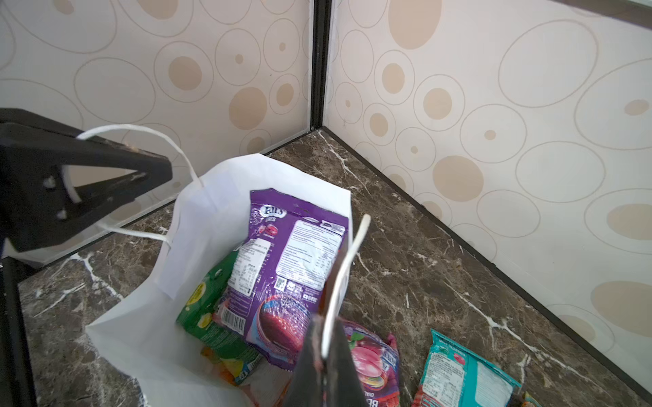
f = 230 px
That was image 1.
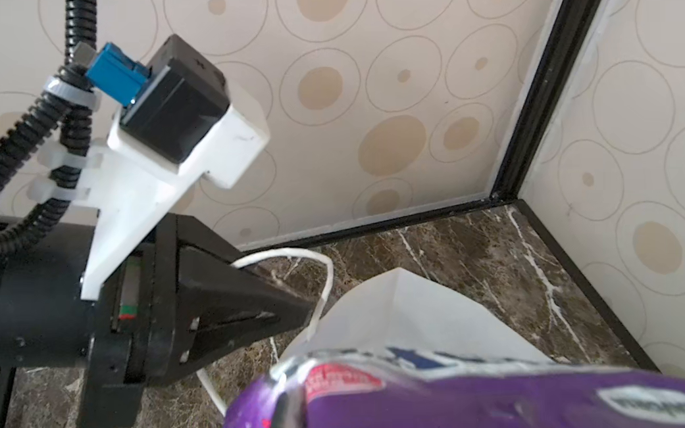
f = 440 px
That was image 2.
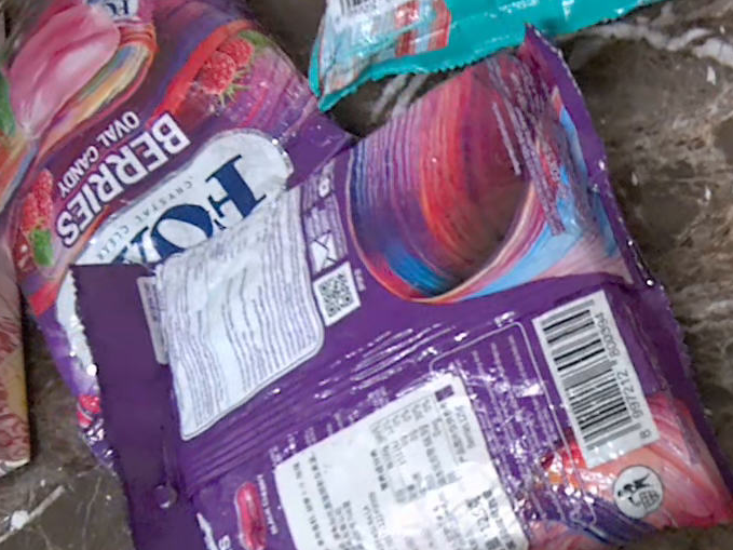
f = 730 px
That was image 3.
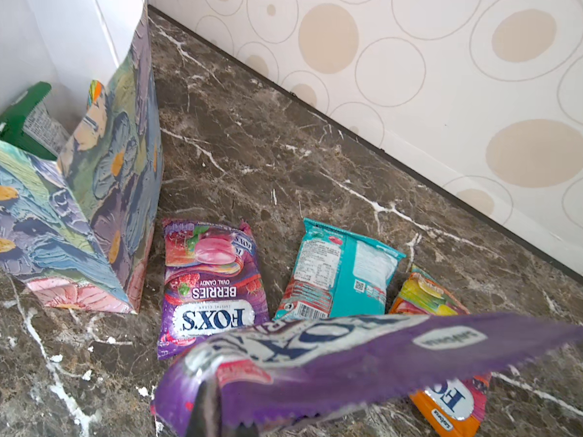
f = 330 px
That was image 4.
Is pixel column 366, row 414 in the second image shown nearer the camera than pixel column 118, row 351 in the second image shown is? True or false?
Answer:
true
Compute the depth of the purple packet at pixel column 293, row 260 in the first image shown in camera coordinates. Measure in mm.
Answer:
240
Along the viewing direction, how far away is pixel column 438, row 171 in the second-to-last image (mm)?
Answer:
191
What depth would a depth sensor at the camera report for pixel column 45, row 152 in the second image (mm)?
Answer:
146
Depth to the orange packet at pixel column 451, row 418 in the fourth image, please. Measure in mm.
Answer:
390
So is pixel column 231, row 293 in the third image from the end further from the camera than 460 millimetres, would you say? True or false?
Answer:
false
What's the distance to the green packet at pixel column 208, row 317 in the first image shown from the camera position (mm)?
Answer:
242
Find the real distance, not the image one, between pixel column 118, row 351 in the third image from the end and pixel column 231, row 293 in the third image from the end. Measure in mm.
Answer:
56
